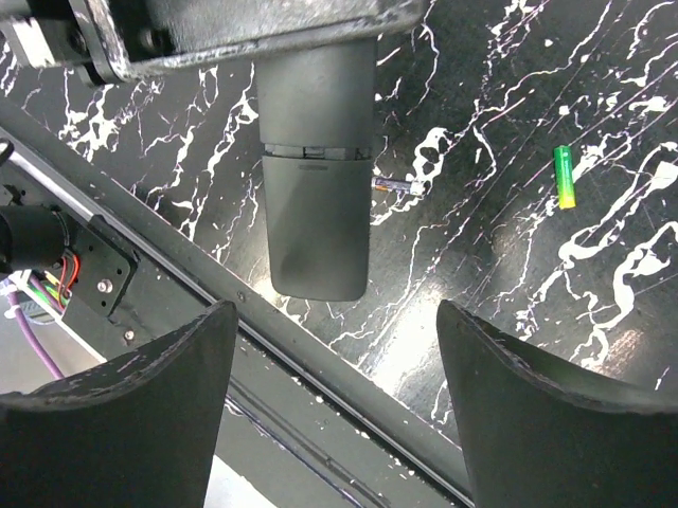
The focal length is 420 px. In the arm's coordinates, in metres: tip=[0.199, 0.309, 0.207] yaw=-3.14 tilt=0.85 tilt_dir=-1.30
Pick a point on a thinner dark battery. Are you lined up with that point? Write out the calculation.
Thinner dark battery: pixel (390, 185)
Where the gripper would land if it went straight down: (346, 307)
Gap right in the image ≈ -0.017 m, ignoring height (the point only appears right of the landing spot because of the viewpoint)
Gap up in the image ≈ 0.065 m
Image right, in the arm's axes = (cos(yaw), sin(yaw)) = (cos(-3.14), sin(-3.14)) = (-1.000, -0.002)
Image up, in the arm's axes = (-sin(yaw), cos(yaw)) = (0.002, -1.000)
Move = gap right · image right + gap up · image up = -0.017 · (-1.000, -0.002) + 0.065 · (0.002, -1.000) = (0.017, -0.065) m
Goal = tip + move = (0.199, 0.309) + (0.017, -0.065) = (0.216, 0.244) m
Length of the move = √(0.017² + (-0.065)²) = 0.067 m
Lined up (within 0.02 m)? 0.067 ≥ 0.02, so no
